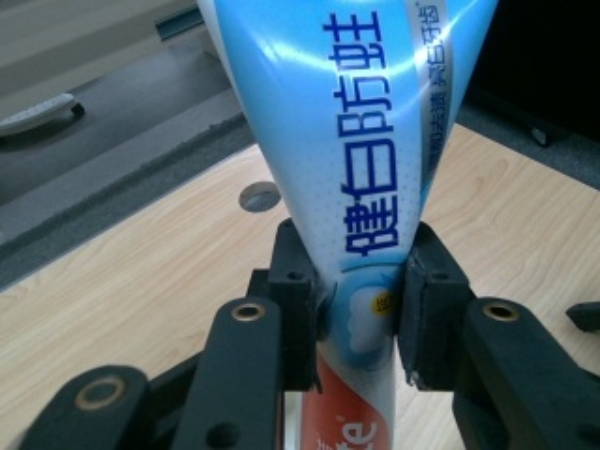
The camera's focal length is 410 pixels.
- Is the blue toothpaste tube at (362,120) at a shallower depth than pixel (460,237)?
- yes
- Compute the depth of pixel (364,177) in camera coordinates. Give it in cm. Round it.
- 7 cm
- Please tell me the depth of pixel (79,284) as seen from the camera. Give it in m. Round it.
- 0.42 m
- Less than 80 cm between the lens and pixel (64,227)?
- no
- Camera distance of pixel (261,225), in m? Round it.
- 0.44 m
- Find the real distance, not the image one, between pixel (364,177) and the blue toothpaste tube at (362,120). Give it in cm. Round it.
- 1 cm
